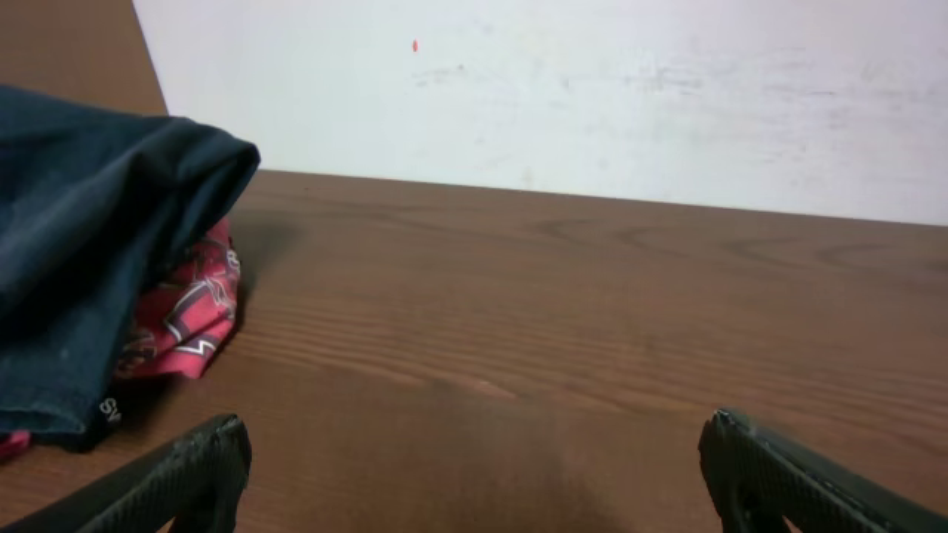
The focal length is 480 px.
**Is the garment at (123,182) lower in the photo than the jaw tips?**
no

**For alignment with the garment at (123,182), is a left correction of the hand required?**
yes

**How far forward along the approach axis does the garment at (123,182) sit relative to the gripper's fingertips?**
20.2 cm

